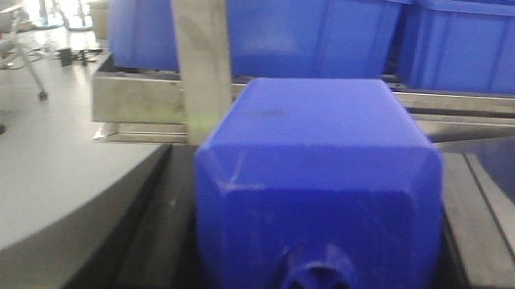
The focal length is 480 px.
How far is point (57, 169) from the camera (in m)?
2.09
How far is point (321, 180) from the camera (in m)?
0.08
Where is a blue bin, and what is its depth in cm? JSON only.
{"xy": [306, 20], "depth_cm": 75.3}
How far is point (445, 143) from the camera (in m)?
0.73
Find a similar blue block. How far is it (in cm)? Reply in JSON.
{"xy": [319, 179], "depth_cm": 7.8}
